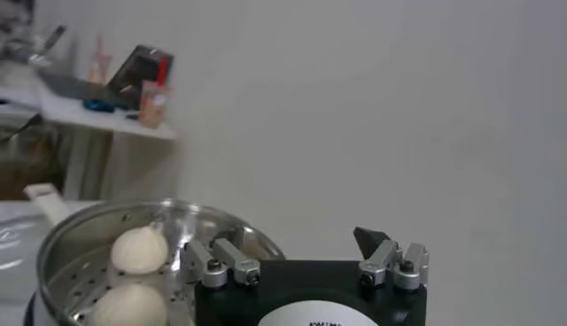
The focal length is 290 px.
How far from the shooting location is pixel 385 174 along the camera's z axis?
1.636 ft

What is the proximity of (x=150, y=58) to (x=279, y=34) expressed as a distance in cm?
72.8

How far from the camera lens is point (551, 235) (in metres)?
0.345

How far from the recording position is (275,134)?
707mm

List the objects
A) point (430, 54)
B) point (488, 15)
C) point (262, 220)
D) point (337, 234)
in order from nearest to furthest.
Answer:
point (488, 15), point (430, 54), point (337, 234), point (262, 220)

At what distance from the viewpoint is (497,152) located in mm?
388

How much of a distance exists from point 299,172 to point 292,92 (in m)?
0.189

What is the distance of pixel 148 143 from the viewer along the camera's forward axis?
4.302ft

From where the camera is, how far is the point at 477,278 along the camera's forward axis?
0.394 m

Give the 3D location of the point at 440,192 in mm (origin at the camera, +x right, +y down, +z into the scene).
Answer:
(232, 43, 435)

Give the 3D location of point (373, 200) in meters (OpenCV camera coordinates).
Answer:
(0.153, 0.064, 0.511)

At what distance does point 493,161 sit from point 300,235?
0.378 m

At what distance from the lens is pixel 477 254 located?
395 millimetres

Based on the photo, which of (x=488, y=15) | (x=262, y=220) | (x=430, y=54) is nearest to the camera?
(x=488, y=15)

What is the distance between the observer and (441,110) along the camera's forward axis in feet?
1.449

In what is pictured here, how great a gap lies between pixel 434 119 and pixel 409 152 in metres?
0.064

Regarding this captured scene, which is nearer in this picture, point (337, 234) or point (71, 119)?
point (337, 234)

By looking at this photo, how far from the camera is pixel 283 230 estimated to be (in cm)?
66.3

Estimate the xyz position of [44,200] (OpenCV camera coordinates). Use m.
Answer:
(-0.549, 0.082, 0.652)

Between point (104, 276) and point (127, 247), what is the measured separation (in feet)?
0.145

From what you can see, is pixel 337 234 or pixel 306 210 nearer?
pixel 337 234

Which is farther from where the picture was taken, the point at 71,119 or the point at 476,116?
the point at 71,119

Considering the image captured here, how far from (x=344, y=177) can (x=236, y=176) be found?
1.167 ft
